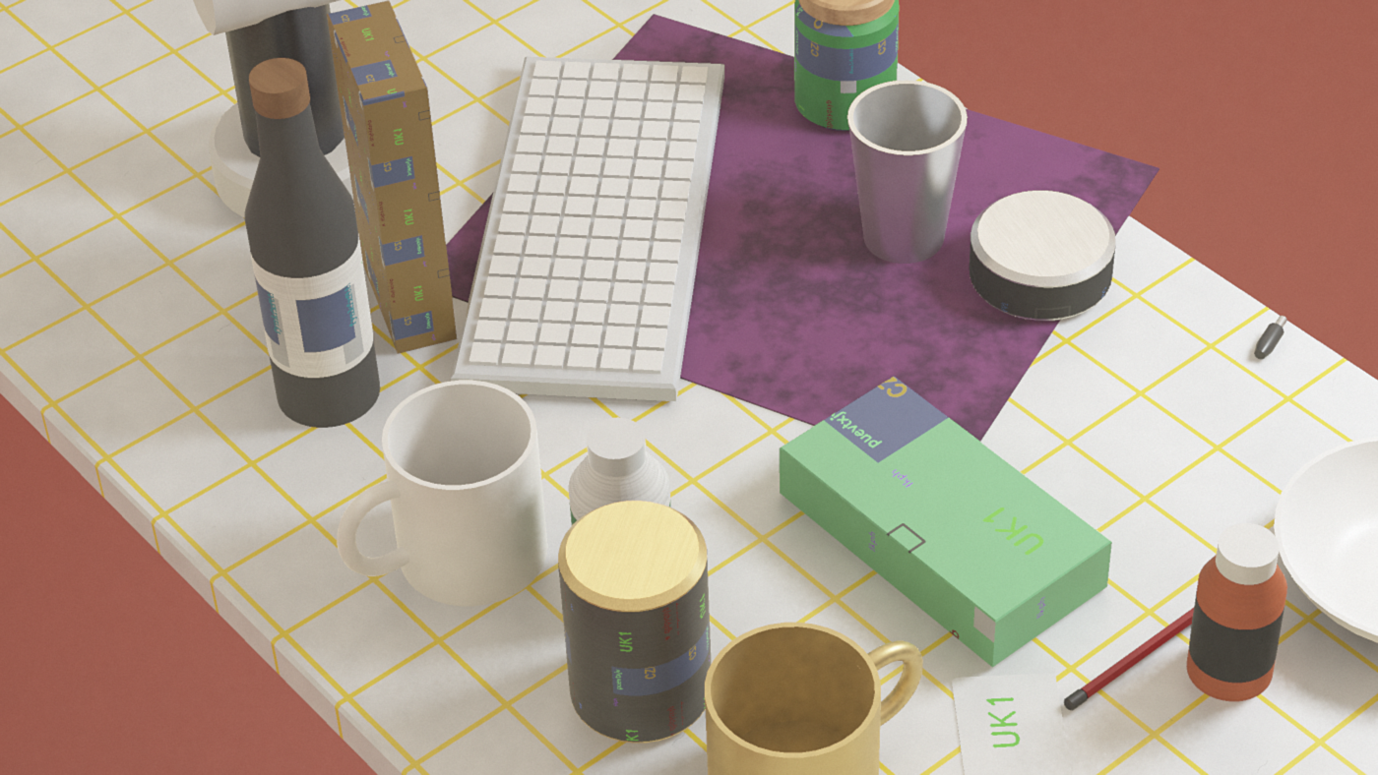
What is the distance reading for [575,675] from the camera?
1472mm

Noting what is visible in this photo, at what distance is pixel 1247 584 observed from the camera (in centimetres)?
144.3

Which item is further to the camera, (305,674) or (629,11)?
(629,11)

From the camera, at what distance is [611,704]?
1.464 meters

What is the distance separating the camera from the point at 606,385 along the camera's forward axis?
165.8 cm

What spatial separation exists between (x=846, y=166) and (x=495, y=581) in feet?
1.344

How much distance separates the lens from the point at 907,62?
3.305 meters

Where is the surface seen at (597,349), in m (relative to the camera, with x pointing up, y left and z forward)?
(0.022, 0.052, 1.672)

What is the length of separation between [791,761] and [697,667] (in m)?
0.102

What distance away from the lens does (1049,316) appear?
1695mm

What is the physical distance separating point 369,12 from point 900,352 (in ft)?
1.188

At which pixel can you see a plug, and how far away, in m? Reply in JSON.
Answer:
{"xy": [1270, 338], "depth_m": 1.674}

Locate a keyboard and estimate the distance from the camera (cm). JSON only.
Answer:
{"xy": [594, 230], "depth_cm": 174.8}

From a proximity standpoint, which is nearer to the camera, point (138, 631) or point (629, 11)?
point (629, 11)

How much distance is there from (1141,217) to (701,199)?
1413mm

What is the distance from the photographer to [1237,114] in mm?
3220

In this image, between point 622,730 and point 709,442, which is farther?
point 709,442

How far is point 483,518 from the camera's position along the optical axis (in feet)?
4.964

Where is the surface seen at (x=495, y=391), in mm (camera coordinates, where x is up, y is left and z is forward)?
(-2, 103, 1549)
